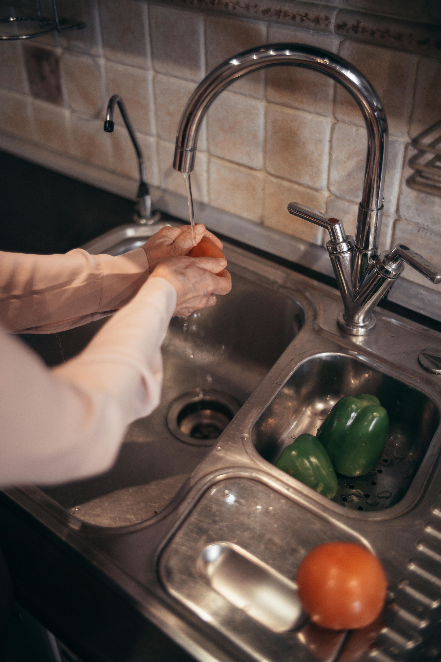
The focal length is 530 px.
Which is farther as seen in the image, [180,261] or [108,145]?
[108,145]

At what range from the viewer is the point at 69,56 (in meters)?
1.21

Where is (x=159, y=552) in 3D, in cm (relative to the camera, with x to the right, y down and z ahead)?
(-7, 25, 61)

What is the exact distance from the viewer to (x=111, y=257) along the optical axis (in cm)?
82

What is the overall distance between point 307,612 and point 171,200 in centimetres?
89

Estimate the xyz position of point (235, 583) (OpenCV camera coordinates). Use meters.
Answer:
(0.02, 0.29, 0.60)

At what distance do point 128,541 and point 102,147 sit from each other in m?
0.96

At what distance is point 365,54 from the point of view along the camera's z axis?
0.80m

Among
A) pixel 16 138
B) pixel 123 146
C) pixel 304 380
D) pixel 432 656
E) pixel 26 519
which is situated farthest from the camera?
pixel 16 138

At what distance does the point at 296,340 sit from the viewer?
89 centimetres

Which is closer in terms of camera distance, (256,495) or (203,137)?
(256,495)

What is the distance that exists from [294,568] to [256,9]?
84 centimetres

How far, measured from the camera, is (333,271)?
0.99m

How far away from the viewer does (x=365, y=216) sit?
2.51 feet

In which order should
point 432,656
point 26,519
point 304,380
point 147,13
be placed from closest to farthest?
1. point 432,656
2. point 26,519
3. point 304,380
4. point 147,13

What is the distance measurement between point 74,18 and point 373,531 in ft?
3.80

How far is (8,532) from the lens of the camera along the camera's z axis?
0.67 metres

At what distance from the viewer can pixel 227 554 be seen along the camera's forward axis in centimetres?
62

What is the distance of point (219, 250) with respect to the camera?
0.83 meters

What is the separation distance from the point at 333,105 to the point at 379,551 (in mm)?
673

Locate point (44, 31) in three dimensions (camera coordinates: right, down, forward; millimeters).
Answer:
(-366, -625, 1107)

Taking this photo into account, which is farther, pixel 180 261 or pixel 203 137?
pixel 203 137

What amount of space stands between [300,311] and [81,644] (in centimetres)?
62
